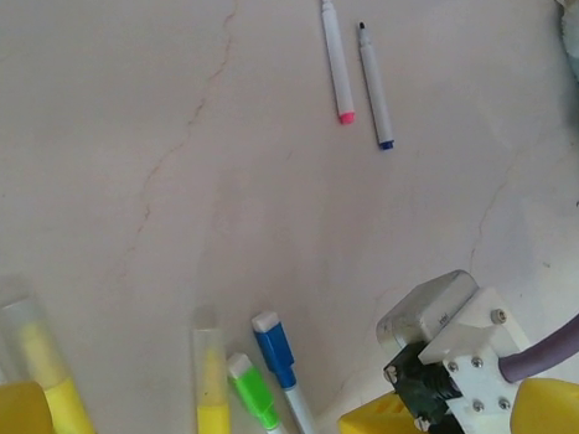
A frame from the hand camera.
camera range gap the spot at pixel 303,414 over the spot at pixel 96,73: 4.5 cm
closer one (the spot at pixel 552,274, the spot at pixel 284,21): the spot at pixel 284,21
depth at the spot at pixel 282,128: 28.3 cm
